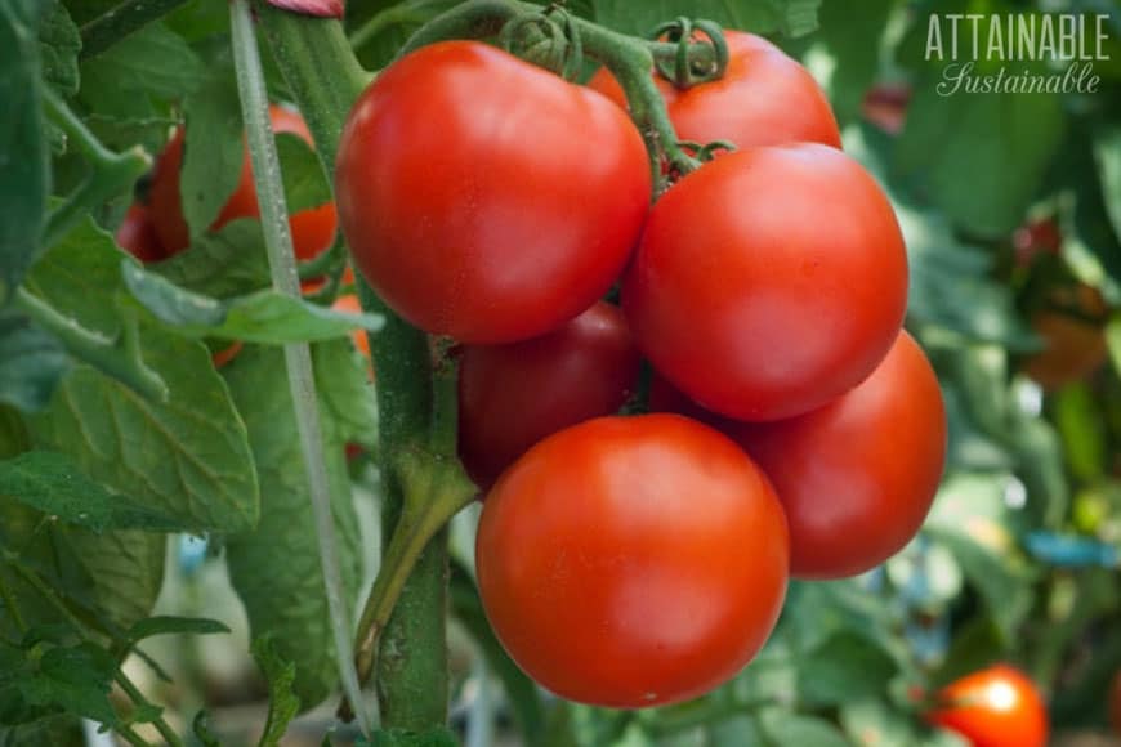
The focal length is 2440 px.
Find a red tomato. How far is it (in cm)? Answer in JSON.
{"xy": [487, 193], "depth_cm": 57.2}
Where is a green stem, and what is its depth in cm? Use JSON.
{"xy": [97, 347], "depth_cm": 49.7}
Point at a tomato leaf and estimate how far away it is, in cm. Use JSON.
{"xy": [289, 524], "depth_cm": 71.8}
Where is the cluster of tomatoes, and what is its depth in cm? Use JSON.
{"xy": [706, 321], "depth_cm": 58.6}
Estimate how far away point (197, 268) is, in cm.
72.4
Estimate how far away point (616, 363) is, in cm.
62.7
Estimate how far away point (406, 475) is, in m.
0.61
